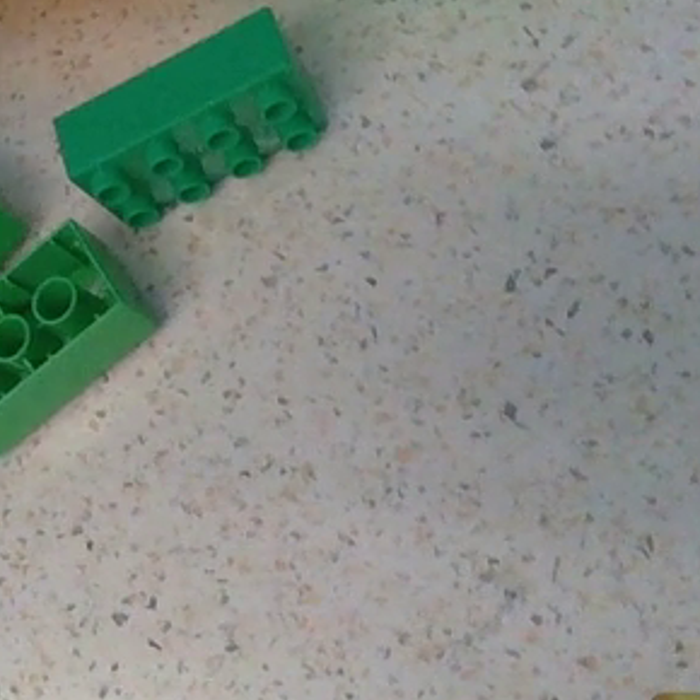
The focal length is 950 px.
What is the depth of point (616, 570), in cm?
20.5
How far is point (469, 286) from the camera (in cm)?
23.1
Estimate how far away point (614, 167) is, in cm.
22.6
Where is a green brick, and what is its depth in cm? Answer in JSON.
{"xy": [63, 315], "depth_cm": 24.2}
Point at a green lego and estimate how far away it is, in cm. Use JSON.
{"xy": [148, 146], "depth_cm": 23.6}
